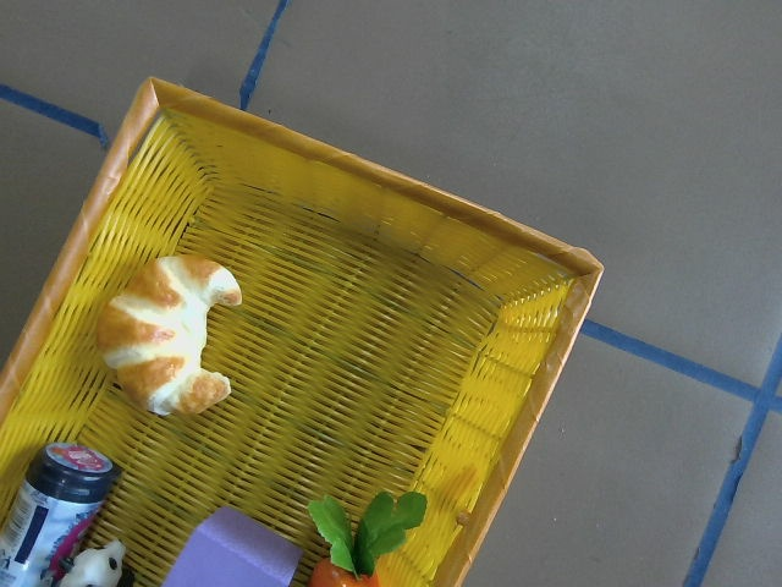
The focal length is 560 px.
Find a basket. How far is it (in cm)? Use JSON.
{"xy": [392, 351], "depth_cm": 37.2}
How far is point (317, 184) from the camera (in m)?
0.35
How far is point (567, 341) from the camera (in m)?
0.31
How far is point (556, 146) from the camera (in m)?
0.39
